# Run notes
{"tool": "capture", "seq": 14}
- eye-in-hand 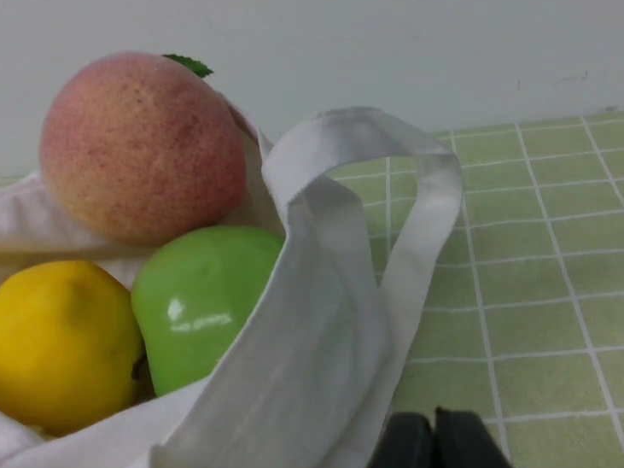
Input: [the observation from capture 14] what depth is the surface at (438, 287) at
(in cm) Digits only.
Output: 42.0
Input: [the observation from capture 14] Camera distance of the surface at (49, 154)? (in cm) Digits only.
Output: 31.8
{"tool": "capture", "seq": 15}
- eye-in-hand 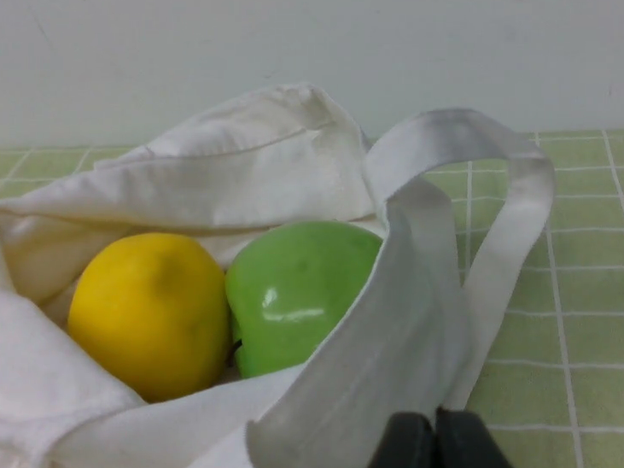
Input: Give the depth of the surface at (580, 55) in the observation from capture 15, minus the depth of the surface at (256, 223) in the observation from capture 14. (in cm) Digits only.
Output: 20.0
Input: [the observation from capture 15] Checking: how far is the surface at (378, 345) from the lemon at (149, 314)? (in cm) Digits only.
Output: 9.4
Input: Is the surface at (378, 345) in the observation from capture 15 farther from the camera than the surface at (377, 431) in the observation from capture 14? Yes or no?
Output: No.
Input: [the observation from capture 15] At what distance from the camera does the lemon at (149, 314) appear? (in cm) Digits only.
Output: 30.6
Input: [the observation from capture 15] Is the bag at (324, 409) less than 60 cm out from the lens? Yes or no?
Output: Yes.
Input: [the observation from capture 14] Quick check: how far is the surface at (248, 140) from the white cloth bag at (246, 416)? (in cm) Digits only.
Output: 12.8
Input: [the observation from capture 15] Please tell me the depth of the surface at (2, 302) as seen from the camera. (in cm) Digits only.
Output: 29.4
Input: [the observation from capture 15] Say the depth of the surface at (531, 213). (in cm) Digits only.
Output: 35.2
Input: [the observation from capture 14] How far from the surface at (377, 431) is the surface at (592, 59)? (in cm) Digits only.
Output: 35.7
